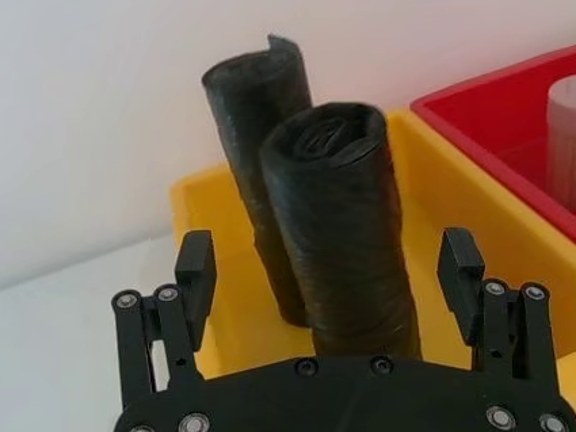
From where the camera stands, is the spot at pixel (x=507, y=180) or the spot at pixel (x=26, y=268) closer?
the spot at pixel (x=507, y=180)
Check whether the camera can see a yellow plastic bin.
yep
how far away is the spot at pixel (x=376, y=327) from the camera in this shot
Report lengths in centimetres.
20.8cm
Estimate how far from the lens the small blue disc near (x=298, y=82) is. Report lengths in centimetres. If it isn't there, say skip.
skip
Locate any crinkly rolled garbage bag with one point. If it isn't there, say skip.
(x=335, y=187)
